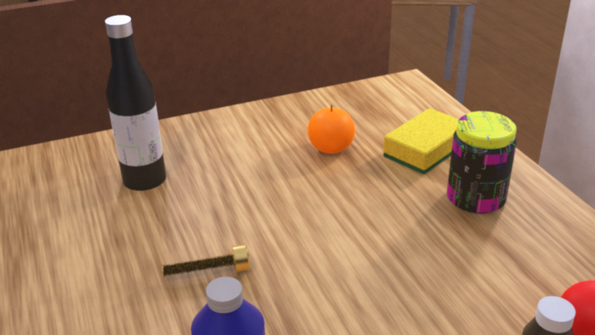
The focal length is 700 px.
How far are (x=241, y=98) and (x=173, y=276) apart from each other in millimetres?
551

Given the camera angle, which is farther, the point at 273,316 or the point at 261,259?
the point at 261,259

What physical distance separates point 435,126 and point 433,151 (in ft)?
0.196

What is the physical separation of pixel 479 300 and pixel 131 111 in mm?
476

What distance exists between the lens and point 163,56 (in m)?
1.197

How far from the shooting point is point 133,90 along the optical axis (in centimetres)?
87.5

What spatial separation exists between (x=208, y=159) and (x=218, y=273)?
247mm

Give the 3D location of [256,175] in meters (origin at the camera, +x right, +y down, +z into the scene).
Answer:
(-0.057, 0.011, 0.977)

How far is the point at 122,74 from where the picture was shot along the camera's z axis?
0.868m

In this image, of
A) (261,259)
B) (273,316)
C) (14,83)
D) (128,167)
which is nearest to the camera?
(273,316)

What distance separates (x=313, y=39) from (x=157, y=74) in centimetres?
29.1

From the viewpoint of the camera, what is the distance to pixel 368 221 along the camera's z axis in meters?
0.884

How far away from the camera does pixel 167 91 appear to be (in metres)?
1.233

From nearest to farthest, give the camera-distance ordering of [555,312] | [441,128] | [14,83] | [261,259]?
[555,312] < [261,259] < [441,128] < [14,83]

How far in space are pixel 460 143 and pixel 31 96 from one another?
703 millimetres

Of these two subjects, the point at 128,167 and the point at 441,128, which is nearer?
the point at 128,167

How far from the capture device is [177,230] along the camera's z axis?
2.874ft

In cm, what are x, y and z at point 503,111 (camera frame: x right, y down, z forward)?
(71.0, -19.3, 241.9)

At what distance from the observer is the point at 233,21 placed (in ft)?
3.976

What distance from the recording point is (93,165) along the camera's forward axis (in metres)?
1.007

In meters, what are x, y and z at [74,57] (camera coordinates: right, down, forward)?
(-0.362, -0.179, 1.142)

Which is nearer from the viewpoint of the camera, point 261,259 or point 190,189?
point 261,259

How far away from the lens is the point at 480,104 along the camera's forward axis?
2466 millimetres
